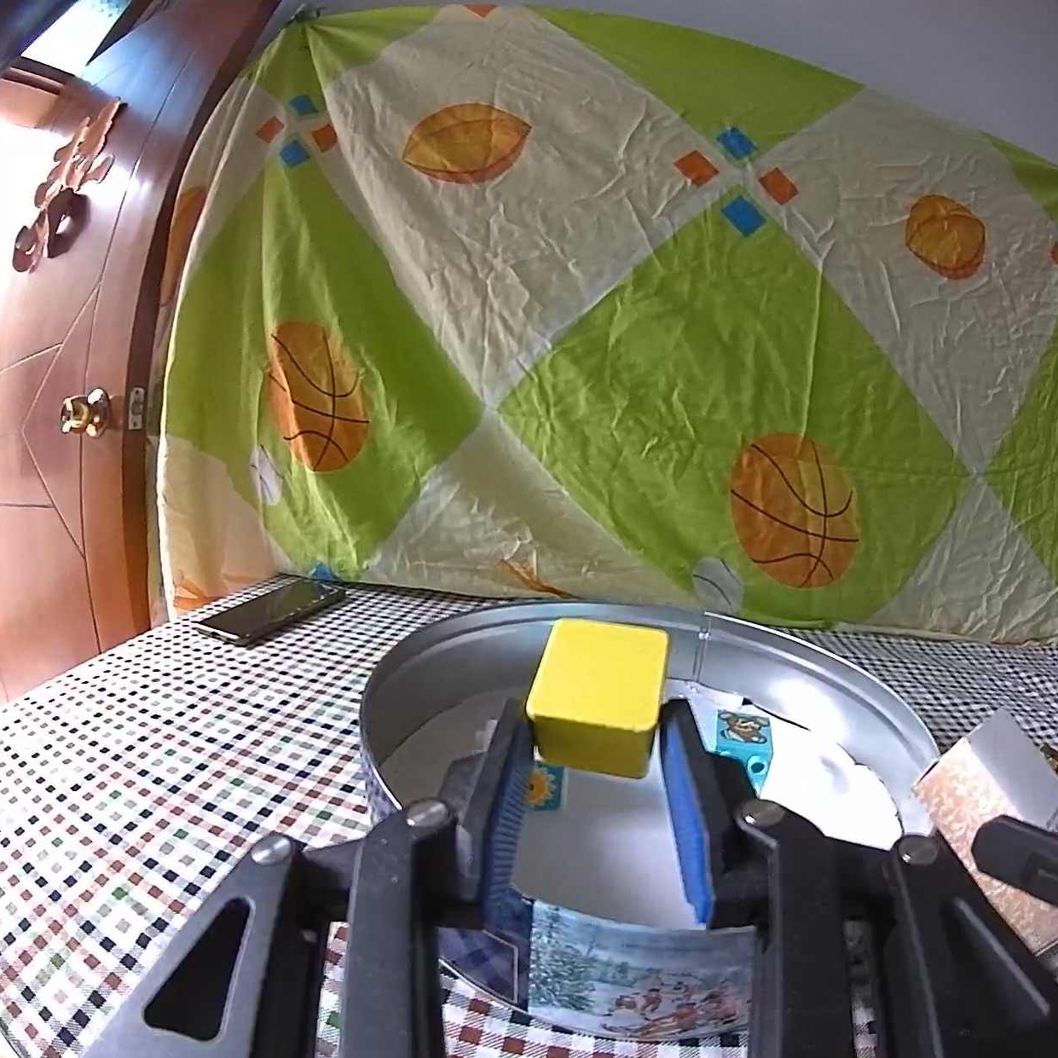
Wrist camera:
Operator: Check whether the width of the yellow block at x=593, y=698 is under 7 centimetres.
Robot: Yep.
